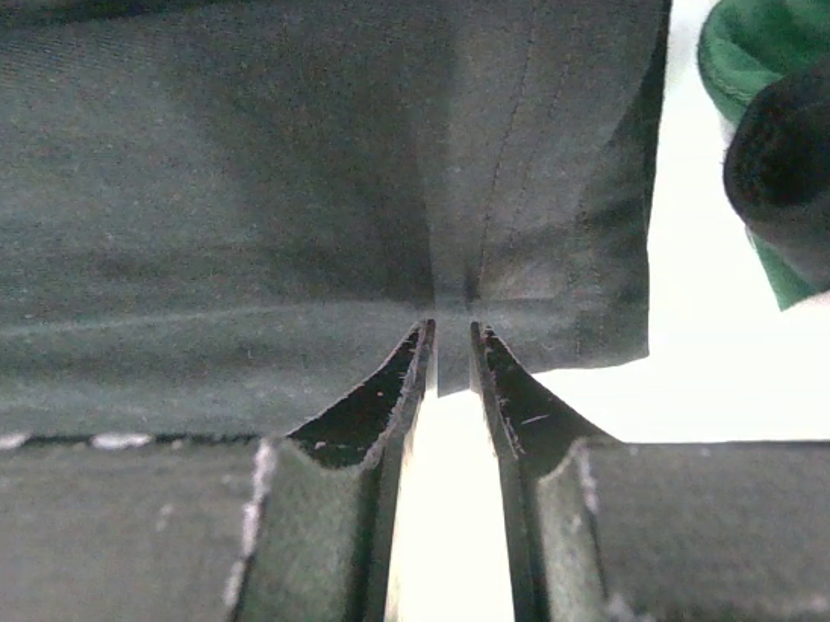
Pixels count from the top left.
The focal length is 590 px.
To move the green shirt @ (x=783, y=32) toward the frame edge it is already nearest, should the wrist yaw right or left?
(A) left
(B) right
A

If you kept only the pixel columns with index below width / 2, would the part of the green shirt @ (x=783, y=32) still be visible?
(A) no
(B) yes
A

